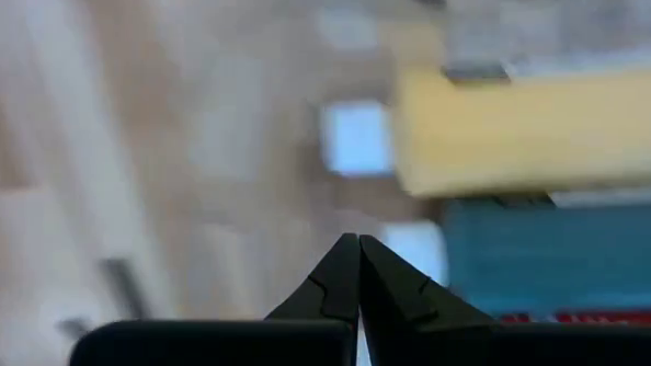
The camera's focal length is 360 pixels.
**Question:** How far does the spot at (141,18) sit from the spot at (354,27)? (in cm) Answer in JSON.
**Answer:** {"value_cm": 11}

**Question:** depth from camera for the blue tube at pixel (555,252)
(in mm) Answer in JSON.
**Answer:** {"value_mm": 153}

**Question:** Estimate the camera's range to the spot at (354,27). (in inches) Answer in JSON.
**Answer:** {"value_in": 7}

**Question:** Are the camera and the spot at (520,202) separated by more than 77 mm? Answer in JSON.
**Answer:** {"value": true}

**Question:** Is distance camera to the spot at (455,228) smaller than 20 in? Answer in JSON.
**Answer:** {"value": true}

